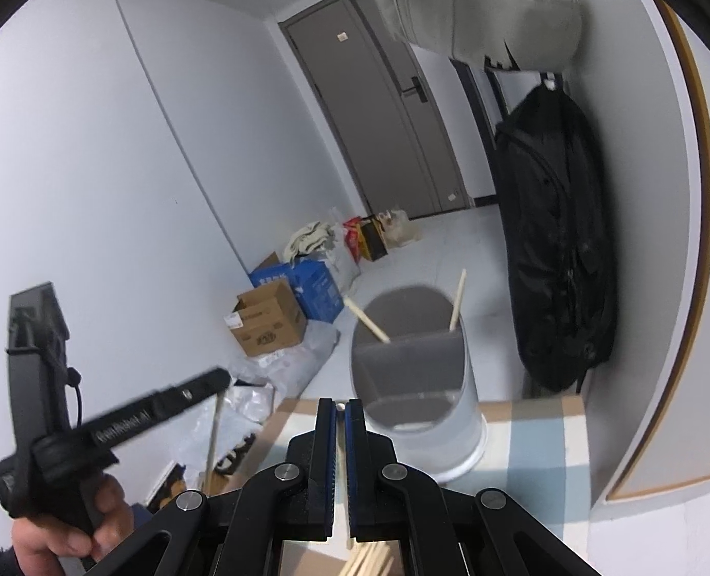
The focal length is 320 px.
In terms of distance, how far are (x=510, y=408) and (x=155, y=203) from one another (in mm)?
1308

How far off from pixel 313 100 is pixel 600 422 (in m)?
2.634

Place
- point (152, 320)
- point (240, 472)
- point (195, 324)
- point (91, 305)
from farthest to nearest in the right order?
1. point (195, 324)
2. point (152, 320)
3. point (91, 305)
4. point (240, 472)

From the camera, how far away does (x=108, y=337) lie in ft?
2.662

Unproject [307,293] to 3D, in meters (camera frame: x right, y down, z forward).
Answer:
(-0.209, 0.024, 1.403)

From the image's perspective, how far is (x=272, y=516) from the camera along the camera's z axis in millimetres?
54

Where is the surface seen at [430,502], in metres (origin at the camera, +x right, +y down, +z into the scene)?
(0.018, 0.048, 0.059)

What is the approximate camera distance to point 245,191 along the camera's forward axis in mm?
1526

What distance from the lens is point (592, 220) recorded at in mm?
299

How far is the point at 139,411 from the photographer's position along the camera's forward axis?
119 mm

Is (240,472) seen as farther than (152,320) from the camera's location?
No

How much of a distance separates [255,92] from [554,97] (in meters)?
1.956

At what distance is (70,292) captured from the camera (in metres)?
0.707

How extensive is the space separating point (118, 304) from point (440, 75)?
7.772ft

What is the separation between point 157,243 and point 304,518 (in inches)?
49.50

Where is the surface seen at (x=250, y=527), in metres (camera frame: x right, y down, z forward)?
(-0.022, 0.049, 0.049)

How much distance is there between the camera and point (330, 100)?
7.344 feet

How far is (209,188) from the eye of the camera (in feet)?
4.311

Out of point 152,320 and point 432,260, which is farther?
point 432,260

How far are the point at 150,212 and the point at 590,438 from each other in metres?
1.527

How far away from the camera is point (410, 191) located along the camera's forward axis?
8.180 ft

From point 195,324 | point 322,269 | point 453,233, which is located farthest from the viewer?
point 453,233
